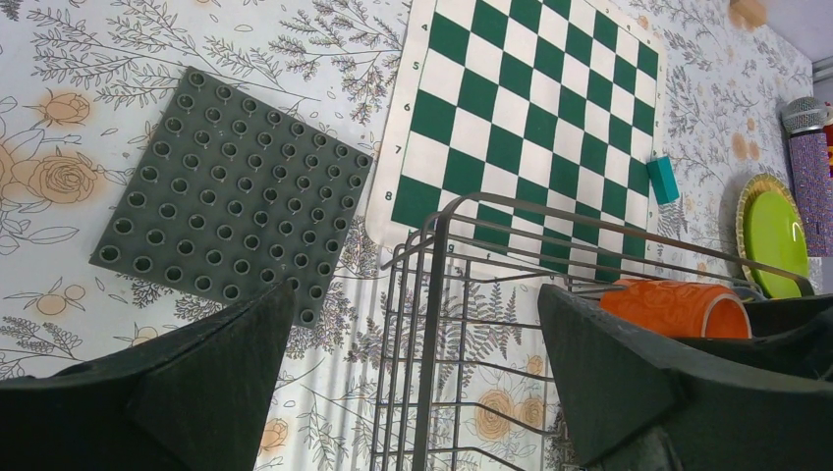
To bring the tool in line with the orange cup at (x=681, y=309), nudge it right.
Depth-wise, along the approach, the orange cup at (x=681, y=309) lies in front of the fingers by 86 mm.
